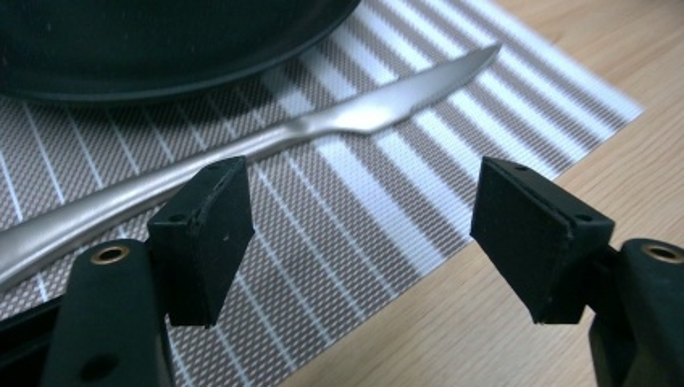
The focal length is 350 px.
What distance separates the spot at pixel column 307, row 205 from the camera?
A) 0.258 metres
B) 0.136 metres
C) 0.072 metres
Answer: B
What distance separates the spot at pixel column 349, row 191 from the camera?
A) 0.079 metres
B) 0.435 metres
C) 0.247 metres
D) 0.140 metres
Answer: D
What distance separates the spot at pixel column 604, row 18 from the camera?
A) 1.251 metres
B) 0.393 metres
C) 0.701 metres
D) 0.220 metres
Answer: D
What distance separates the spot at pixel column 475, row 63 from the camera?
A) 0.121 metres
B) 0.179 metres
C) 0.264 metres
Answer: B
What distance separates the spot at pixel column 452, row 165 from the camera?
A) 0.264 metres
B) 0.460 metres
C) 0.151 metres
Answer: C
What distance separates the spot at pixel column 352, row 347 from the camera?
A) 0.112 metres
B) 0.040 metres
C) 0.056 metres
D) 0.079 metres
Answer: A
